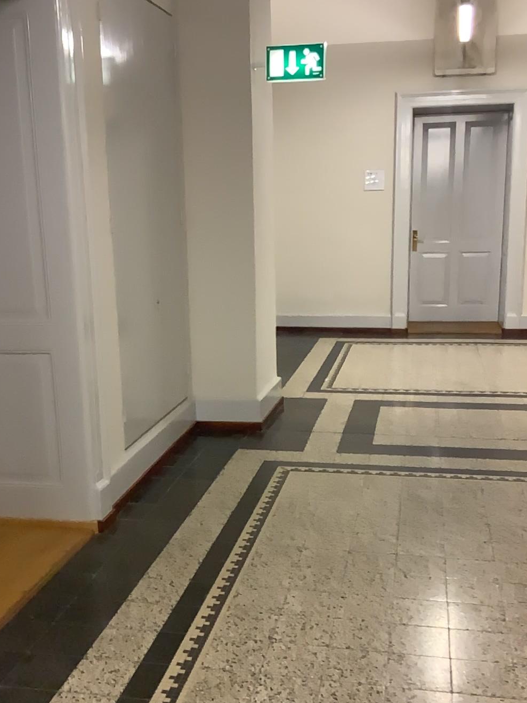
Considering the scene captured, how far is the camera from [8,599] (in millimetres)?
3151

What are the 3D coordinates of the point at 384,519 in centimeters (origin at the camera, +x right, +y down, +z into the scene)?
(57, 78, 396)

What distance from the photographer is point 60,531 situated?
12.5 ft

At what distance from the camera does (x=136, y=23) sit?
4453mm

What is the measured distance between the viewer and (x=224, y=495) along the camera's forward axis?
4.29m

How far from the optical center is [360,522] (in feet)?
12.8

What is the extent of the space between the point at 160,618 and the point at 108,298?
1534 mm

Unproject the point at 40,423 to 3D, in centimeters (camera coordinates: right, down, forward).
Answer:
(-101, 32, 383)

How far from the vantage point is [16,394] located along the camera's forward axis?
12.6 ft

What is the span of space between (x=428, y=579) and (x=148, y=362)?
2.11 metres

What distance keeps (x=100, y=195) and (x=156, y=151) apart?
1.15m

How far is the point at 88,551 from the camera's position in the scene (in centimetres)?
361

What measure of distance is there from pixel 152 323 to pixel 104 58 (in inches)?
58.6

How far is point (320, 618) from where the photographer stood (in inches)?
119

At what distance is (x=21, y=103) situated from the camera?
3.57 metres

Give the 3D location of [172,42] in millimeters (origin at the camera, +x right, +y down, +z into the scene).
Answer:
(-519, -1755, 4942)
